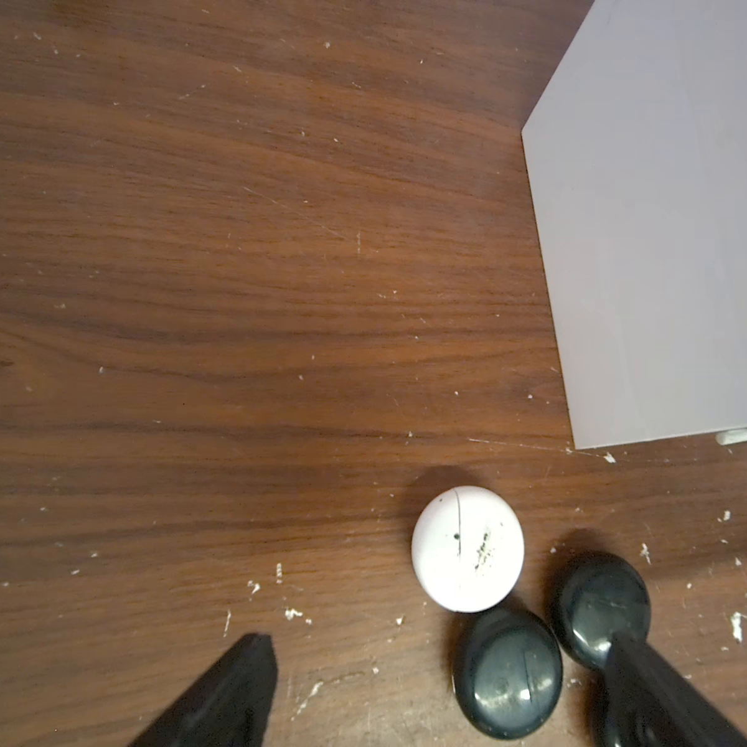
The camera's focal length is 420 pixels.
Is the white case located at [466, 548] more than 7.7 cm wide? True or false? False
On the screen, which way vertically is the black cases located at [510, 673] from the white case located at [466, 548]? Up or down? down
